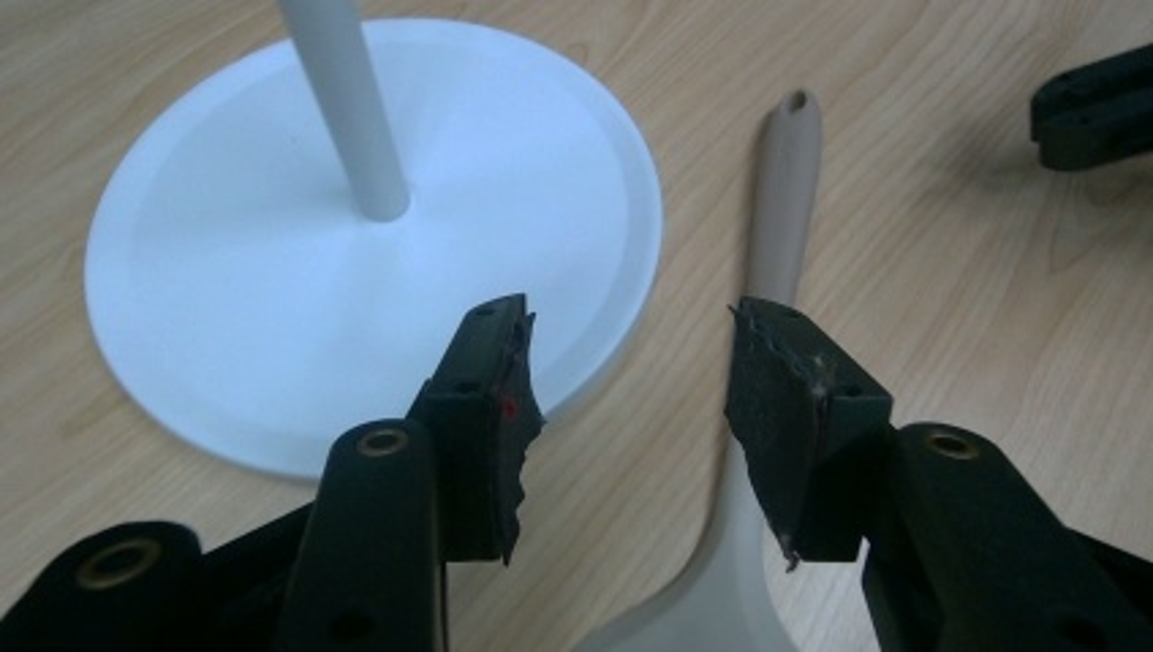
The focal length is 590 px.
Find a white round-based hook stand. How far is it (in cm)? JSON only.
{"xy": [273, 256], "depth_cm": 21.3}
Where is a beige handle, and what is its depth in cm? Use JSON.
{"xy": [781, 191], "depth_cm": 24.0}
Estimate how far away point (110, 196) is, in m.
0.22
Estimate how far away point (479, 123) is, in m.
0.25
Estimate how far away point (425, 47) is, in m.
0.26
